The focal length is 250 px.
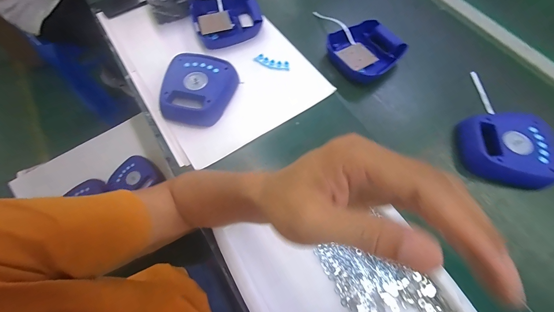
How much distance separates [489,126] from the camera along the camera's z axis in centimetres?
52.8

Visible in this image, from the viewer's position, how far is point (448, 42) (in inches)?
28.67

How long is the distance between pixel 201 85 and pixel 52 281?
1.419ft

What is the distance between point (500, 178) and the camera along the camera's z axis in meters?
0.50

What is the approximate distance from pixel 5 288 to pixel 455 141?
748 millimetres

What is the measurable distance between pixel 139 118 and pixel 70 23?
38.7 cm

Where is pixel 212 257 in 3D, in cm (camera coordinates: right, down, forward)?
(-15.7, 24.9, 60.6)

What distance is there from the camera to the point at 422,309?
0.39 metres

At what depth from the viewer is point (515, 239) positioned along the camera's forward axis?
0.47m

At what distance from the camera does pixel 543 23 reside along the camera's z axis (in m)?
0.85

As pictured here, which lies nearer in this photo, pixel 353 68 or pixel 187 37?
pixel 353 68

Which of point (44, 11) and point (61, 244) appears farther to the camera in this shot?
point (44, 11)

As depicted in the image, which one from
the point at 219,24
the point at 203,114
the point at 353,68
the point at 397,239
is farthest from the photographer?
the point at 219,24

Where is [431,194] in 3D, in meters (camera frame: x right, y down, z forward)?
(0.076, 0.019, 0.121)

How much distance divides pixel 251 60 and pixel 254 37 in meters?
0.07

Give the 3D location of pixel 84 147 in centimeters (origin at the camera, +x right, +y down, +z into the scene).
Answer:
(-78.0, -3.3, 100.1)

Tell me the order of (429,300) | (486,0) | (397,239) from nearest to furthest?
(397,239)
(429,300)
(486,0)

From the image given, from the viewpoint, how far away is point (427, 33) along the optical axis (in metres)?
0.75

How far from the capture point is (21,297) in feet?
0.70

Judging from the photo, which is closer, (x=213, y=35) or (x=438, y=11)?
(x=213, y=35)

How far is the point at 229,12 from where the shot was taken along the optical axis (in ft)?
2.28

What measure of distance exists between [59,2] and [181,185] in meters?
0.98

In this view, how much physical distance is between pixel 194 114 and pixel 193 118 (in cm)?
1.1
